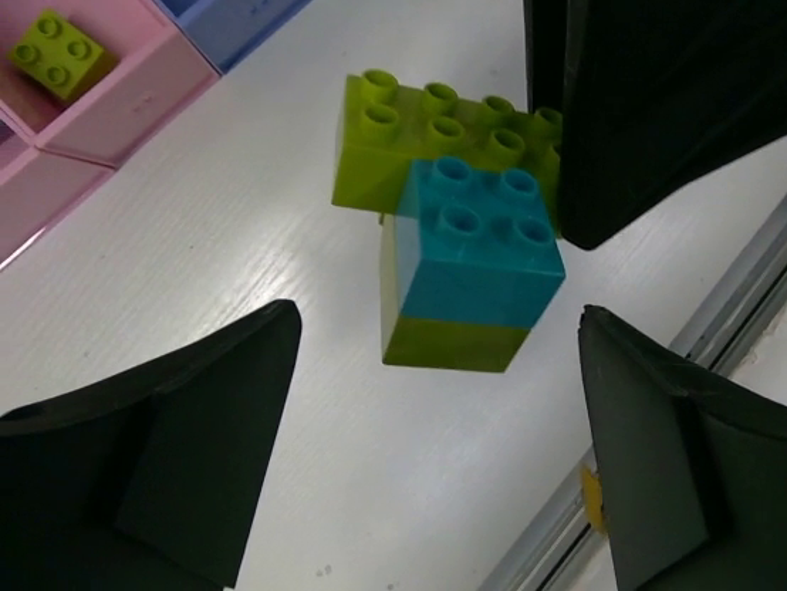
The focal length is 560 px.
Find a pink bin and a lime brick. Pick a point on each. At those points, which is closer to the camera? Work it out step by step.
Pink bin: at (135, 87), depth ≈ 24.1 cm
Lime brick: at (57, 51), depth ≈ 26.9 cm
Comparison: 24.1 < 26.9
Answer: pink bin
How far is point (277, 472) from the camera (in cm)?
31.4
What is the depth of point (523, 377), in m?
0.338
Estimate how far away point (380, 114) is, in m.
0.133
